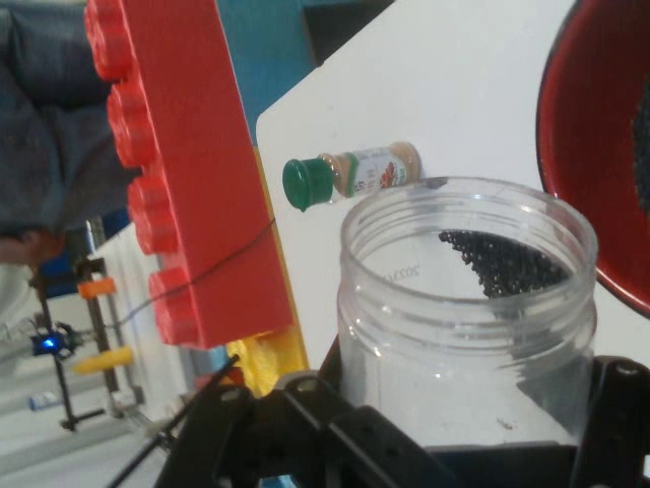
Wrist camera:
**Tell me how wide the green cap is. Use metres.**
0.036

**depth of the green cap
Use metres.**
0.422

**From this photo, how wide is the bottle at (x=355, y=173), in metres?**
0.031

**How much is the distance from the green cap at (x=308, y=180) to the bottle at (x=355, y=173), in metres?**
0.038

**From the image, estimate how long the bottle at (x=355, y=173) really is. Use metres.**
0.106

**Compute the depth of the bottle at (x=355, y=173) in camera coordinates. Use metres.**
0.439

